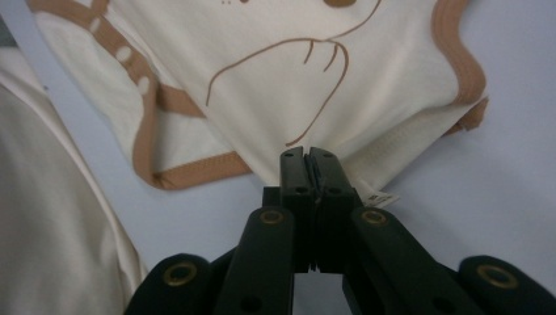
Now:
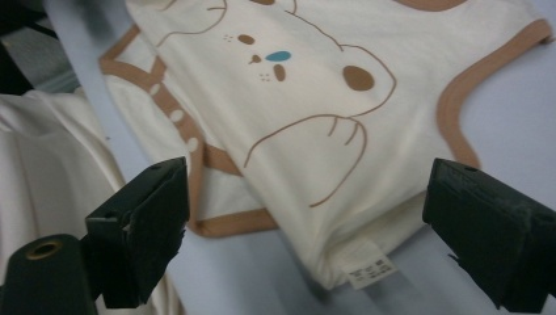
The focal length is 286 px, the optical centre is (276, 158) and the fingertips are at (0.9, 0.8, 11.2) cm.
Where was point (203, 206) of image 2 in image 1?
[161, 156]
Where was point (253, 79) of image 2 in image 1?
[211, 2]
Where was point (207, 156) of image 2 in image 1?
[163, 98]
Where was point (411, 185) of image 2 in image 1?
[403, 107]
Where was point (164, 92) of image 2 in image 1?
[107, 28]
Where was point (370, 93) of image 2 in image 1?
[352, 10]
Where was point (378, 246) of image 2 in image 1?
[367, 183]
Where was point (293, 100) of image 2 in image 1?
[259, 24]
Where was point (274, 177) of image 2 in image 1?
[242, 115]
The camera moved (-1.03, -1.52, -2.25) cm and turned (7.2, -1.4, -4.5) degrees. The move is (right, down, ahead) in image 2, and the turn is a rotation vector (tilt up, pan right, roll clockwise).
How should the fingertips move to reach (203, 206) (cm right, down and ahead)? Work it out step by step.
Same point in image 1: (161, 156)
Lens distortion: small
With the camera's turn undone = (161, 156) rotated by (-7.2, 1.4, 4.5) degrees = (168, 183)
Parallax in x = 168 − 203 = -35 px
Pixels from centre = 168 − 276 = -108 px
Depth = (focal length × move right − pixels from centre × move ahead) / parallax = (286 × (-1.03) − (-108) × (-2.25)) / (-35) = (-294.58 − 243) / (-35) = -537.58 / (-35) = 15.4 cm
Right of the camera = (x − centre x) × depth / focal length = (203 − 276) × 15.4 / 286 = -3.9 cm
Down from the camera = (y − centre y) × depth / focal length = (206 − 158) × 15.4 / 286 = 2.6 cm
Offset = (right, down, depth) − fingertips = (-3.9, 2.6, 15.4) − (0.9, 0.8, 11.2) = (-4.8, 1.8, 4.2) cm
Would closing now pinch that exact spot? no
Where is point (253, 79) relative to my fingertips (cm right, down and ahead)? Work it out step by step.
Same point in image 1: (211, 2)
Lens distortion: small
With the camera's turn undone = (211, 2) rotated by (-7.2, 1.4, 4.5) degrees = (232, 42)
Parallax in y = 42 − 79 = -37 px
Pixels from centre = 42 − 158 = -116 px
Depth = (focal length × move down − pixels from centre × move ahead) / parallax = (286 × (-1.52) − (-116) × (-2.25)) / (-37) = (-434.72 − 261) / (-37) = -695.72 / (-37) = 18.8 cm
Right of the camera = (x − centre x) × depth / focal length = (253 − 276) × 18.8 / 286 = -1.5 cm
Down from the camera = (y − centre y) × depth / focal length = (79 − 158) × 18.8 / 286 = -5.2 cm
Offset = (right, down, depth) − fingertips = (-1.5, -5.2, 18.8) − (0.9, 0.8, 11.2) = (-2.4, -6.0, 7.6) cm
Would closing now pinch that exact spot? no
